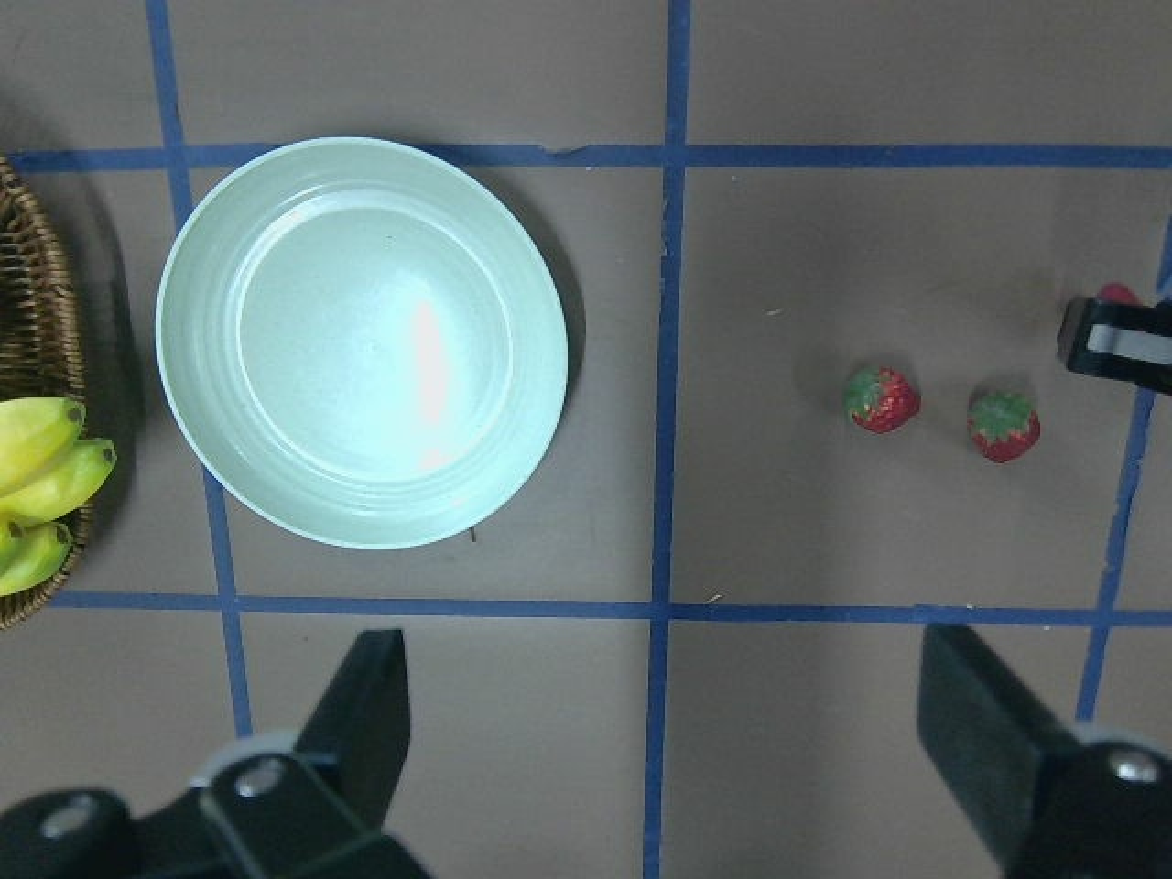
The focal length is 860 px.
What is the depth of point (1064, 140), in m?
0.395
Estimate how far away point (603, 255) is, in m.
0.417
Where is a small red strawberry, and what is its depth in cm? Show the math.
Location: (881, 398)
Endpoints: (854, 374), (903, 423)
Size in the image = √((903 - 854)² + (423 - 374)²) = 69 px
Actual size ≈ 3.3 cm
Distance = focal length × actual size / size in the image = 860 × 3.3 / 69 = 41.1 cm
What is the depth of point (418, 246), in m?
0.412
